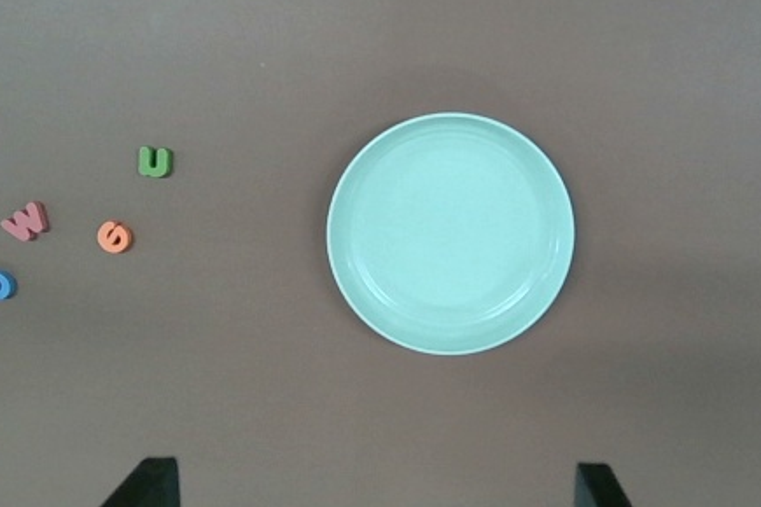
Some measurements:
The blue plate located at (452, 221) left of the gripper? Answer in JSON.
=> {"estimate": false}
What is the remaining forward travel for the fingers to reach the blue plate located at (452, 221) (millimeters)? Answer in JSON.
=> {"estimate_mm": 402}
